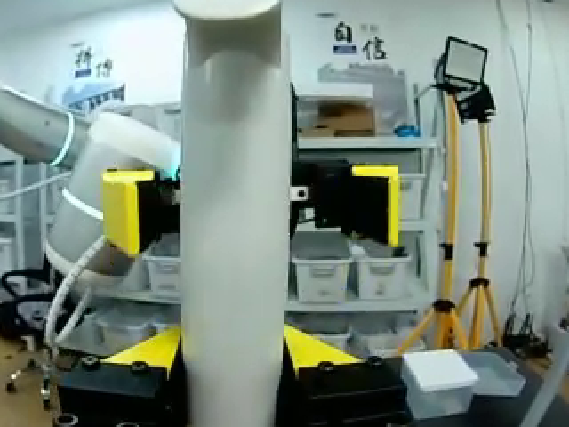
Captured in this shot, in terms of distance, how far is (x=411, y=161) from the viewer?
2.264 meters

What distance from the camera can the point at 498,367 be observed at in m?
0.585

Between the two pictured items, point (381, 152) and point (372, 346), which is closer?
point (372, 346)

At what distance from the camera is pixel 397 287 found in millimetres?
1870

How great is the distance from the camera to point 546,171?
2.248m

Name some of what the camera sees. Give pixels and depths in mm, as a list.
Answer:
- upright pipette (233, 223): 78 mm

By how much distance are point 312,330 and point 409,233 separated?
84.1cm

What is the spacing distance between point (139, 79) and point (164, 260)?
1.409 m

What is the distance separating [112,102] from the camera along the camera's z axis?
6.557 feet

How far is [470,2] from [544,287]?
214.8cm

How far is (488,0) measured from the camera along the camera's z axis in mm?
2227

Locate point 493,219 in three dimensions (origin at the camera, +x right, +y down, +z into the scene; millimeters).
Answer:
(1433, 60, 2282)

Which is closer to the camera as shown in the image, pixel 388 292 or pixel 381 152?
pixel 388 292

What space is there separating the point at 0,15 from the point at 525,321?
4854 millimetres

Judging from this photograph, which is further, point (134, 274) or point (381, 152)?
point (381, 152)

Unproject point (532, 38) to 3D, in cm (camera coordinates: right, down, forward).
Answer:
(198.2, -128.7, 221.0)

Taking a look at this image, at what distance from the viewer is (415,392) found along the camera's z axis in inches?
20.72

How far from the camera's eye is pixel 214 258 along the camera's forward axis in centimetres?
7.8
